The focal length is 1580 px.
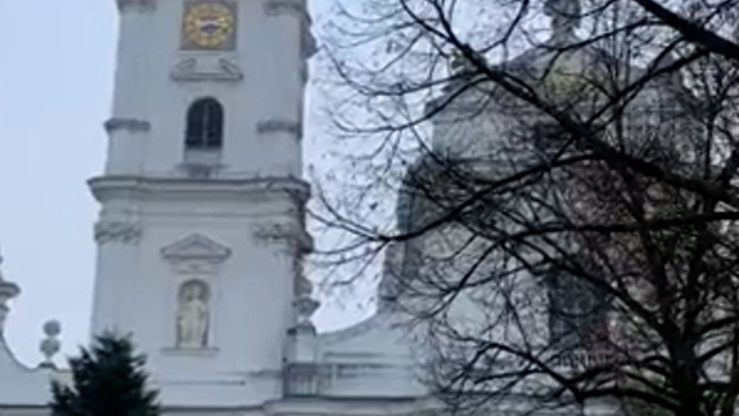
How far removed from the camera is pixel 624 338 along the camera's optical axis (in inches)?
758

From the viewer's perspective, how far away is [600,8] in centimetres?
1230

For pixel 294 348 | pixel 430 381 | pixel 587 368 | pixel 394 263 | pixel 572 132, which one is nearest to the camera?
pixel 572 132

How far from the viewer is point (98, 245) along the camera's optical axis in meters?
47.4

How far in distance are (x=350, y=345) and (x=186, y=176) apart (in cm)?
707

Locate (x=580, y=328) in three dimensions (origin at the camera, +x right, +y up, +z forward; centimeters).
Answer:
(240, -138, 1794)

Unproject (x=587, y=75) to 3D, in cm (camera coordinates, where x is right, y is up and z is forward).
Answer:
(209, 127, 1507)

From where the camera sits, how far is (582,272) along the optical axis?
1552cm

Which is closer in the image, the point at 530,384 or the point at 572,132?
the point at 572,132

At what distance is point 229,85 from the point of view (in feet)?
161

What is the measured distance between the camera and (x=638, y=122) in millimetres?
16616

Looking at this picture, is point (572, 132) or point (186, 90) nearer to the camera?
point (572, 132)

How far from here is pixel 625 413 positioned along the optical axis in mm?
22382

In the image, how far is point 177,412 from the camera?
45.4 metres

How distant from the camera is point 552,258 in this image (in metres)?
15.1

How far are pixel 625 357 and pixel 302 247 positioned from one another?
481cm

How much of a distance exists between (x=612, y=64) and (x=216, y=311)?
1328 inches

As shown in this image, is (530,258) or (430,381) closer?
(530,258)

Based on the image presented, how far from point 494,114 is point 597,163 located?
125 cm

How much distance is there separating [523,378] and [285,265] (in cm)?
3053

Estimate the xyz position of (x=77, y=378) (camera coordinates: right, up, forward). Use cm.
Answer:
(-444, -258, 2409)

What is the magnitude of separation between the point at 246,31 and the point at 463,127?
35.6m

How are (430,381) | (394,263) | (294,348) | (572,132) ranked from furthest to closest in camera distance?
(294,348) > (430,381) > (394,263) > (572,132)
